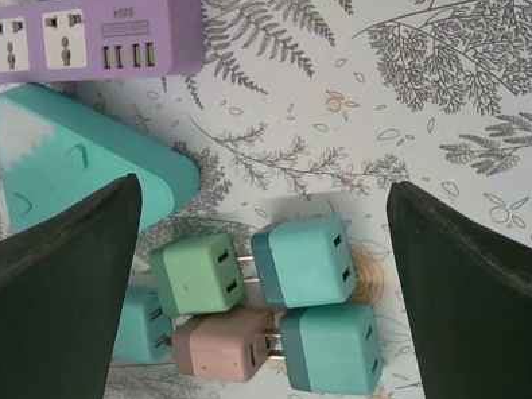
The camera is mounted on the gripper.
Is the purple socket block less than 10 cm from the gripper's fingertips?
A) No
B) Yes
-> A) No
